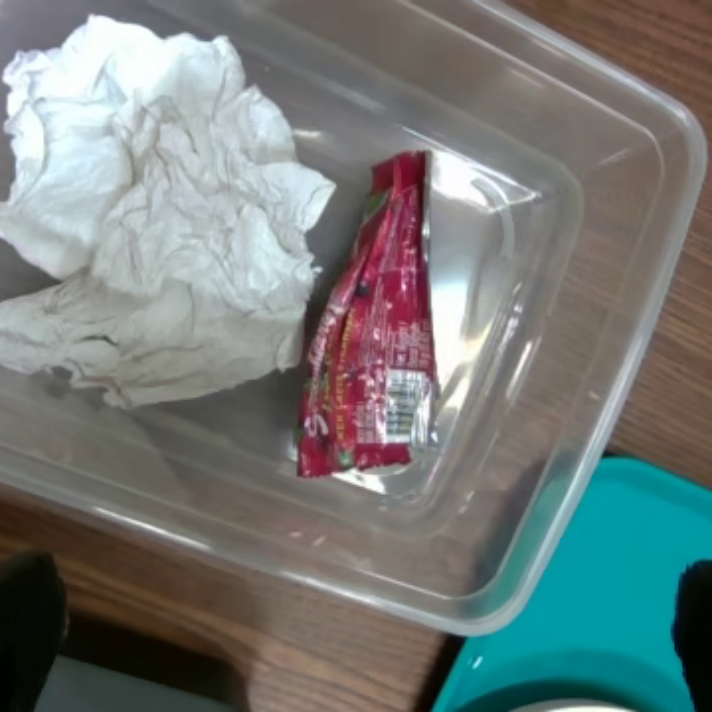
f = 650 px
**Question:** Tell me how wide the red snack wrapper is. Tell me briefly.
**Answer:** About 4.5 centimetres, judging by the image.

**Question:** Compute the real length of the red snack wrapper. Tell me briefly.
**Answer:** I make the red snack wrapper about 12.7 centimetres.

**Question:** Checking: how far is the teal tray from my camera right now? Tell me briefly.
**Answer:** 32.5 centimetres or so.

